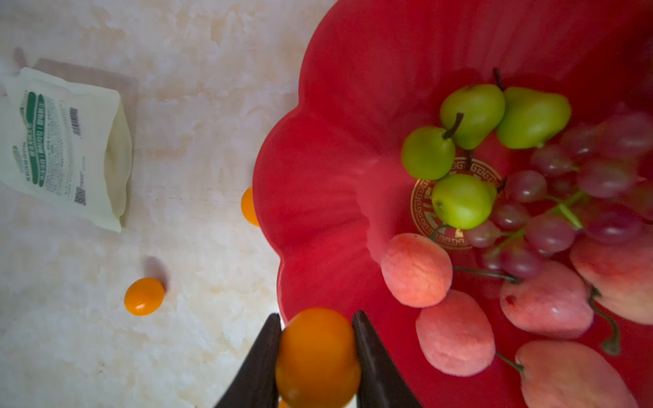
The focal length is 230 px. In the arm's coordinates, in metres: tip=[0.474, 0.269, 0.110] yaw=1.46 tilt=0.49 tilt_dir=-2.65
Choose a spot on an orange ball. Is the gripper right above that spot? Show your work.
Orange ball: pixel (318, 356)
Where the gripper would land: (315, 325)
Offset right in the image ≈ 0.006 m
Offset up in the image ≈ 0.002 m
Image right, in the arm's axes = (cos(yaw), sin(yaw)) = (cos(1.46), sin(1.46)) = (0.111, 0.994)
Image up, in the arm's axes = (-sin(yaw), cos(yaw)) = (-0.994, 0.111)
Move = offset right × image right + offset up × image up = 0.006 × (0.111, 0.994) + 0.002 × (-0.994, 0.111) = (-0.001, 0.006) m
New position = tip + move = (0.474, 0.269) + (-0.001, 0.006) = (0.473, 0.275) m
Length of the move = √((-0.001)² + 0.006²) = 0.006 m
Lined up (within 0.02 m)? 0.006 < 0.02, so yes
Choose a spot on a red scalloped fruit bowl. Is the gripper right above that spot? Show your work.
Red scalloped fruit bowl: pixel (335, 158)
Where the gripper would land: (315, 325)
Offset right in the image ≈ -0.007 m (measured parallel to the ground, though from here the point appears right of the landing spot)
Offset up in the image ≈ 0.069 m
Image right, in the arm's axes = (cos(yaw), sin(yaw)) = (cos(1.46), sin(1.46)) = (0.111, 0.994)
Image up, in the arm's axes = (-sin(yaw), cos(yaw)) = (-0.994, 0.111)
Move = offset right × image right + offset up × image up = -0.007 × (0.111, 0.994) + 0.069 × (-0.994, 0.111) = (-0.069, 0.001) m
New position = tip + move = (0.474, 0.269) + (-0.069, 0.001) = (0.405, 0.270) m
Length of the move = √((-0.069)² + 0.001²) = 0.069 m
Lined up (within 0.02 m)? 0.069 ≥ 0.02, so no
